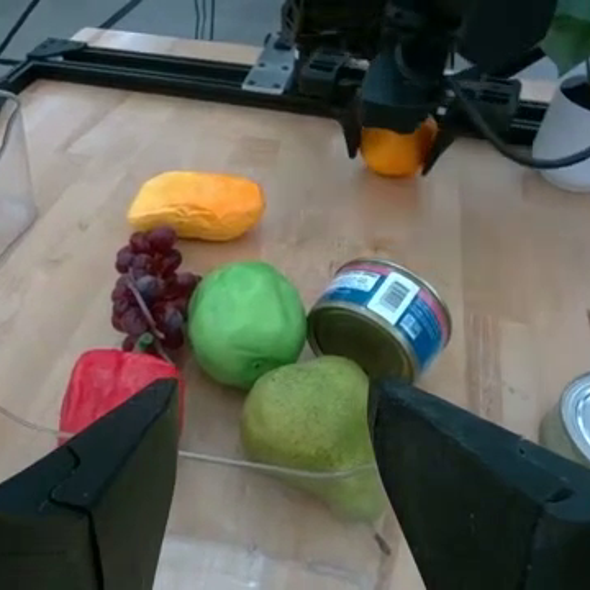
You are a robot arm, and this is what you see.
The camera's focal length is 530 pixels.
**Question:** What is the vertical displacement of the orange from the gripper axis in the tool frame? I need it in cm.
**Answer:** up: 2.2 centimeters

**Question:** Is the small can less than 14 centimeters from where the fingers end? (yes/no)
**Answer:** no

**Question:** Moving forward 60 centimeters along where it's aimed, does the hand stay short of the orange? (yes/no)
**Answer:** no

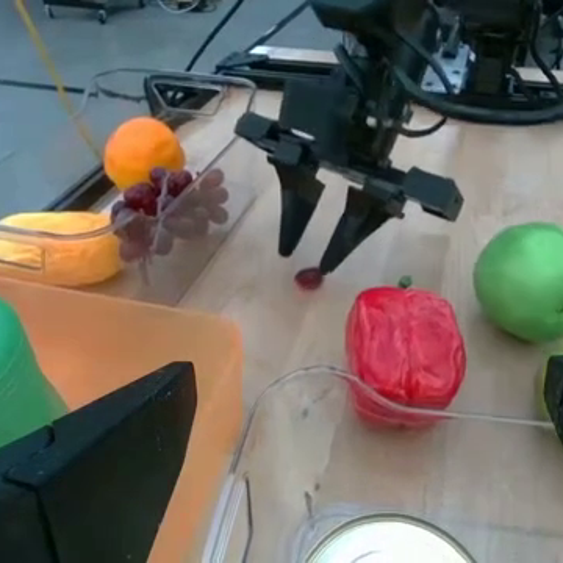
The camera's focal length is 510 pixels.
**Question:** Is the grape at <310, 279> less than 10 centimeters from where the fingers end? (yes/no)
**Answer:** no

